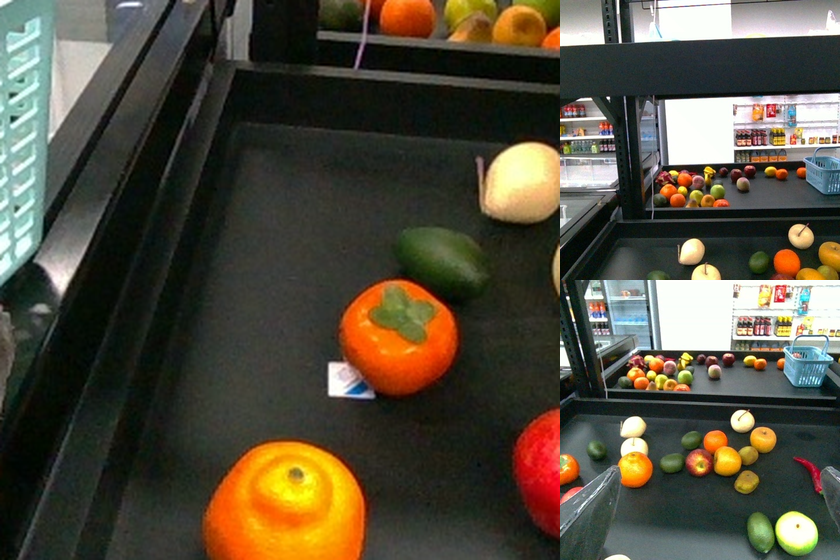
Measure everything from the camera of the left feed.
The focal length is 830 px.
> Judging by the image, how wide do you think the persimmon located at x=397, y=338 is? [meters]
0.086
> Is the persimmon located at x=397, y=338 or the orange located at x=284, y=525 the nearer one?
orange
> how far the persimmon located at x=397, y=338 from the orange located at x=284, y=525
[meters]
0.185
